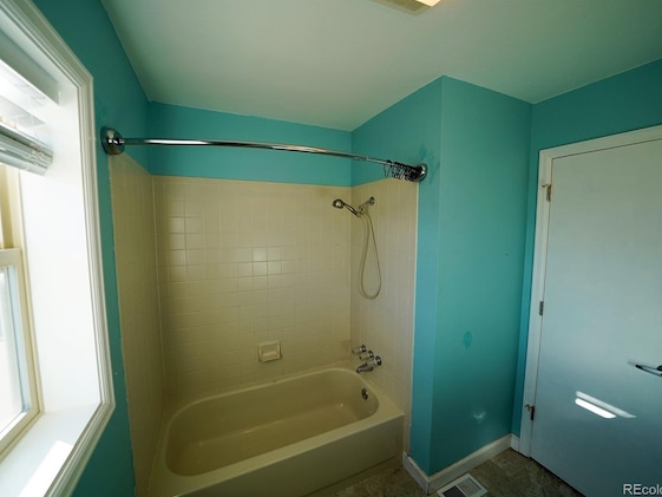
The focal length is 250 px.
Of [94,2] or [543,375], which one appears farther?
[543,375]

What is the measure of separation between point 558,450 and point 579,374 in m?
0.53

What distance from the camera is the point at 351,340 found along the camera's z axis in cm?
231

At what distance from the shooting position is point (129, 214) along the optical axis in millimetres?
1141

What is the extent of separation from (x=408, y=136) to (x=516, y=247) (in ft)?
3.40

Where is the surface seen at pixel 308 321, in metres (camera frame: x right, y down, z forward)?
(-0.20, 0.63, 2.14)

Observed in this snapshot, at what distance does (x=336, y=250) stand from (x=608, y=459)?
2030 mm

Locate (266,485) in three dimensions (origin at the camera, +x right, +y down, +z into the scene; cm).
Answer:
(-35, 125, 129)

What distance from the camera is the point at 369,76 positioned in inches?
54.2

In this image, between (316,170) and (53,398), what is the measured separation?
1.89m

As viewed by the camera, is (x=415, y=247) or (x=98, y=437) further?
(x=415, y=247)

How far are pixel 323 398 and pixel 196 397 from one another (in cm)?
103

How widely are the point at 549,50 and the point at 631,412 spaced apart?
1870 mm

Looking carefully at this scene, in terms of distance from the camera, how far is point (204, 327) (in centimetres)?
181

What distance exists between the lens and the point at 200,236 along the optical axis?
5.72 ft

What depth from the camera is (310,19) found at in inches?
38.7

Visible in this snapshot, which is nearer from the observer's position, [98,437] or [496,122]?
[98,437]

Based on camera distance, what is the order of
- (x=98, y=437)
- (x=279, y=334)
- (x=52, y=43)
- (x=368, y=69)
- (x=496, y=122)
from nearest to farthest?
1. (x=52, y=43)
2. (x=98, y=437)
3. (x=368, y=69)
4. (x=496, y=122)
5. (x=279, y=334)

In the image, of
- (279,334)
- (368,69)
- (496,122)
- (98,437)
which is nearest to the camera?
(98,437)

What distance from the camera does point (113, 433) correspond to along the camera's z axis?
88cm

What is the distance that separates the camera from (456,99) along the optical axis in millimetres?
1410

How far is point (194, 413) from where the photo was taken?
1.75m

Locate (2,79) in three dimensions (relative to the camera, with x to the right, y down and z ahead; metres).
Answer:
(-0.82, -0.42, 0.58)
